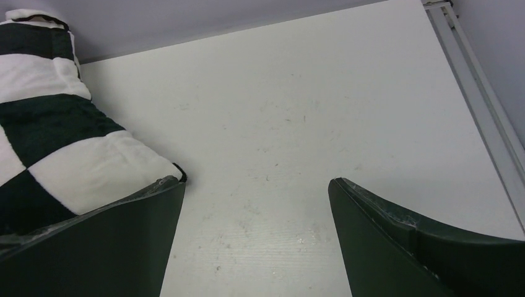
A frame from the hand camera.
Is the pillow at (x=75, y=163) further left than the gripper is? Yes
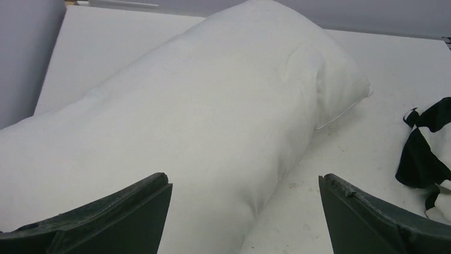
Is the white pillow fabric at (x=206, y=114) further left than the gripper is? Yes
